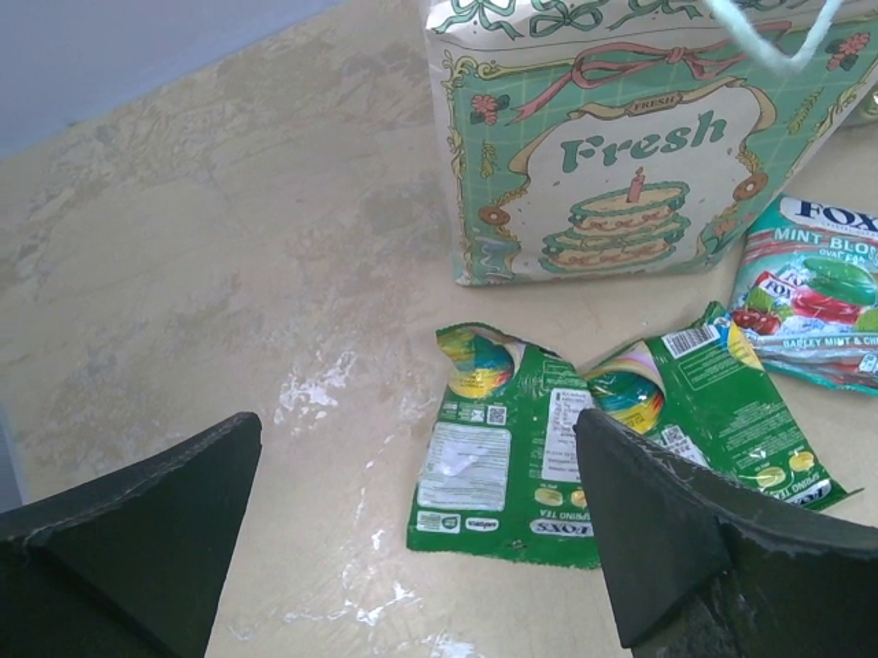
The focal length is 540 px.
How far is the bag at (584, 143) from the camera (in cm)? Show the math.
Real span ≈ 20.0 cm
Opposite edges: (439, 143), (822, 143)
Span in pixels = 822 - 439 = 383 px
Distance from the camera = focal length × real span / span in pixels = 540 × 20.0 / 383 = 28.2 cm
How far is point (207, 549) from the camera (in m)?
0.11
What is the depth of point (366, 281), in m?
0.43
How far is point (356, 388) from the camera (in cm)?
40.6
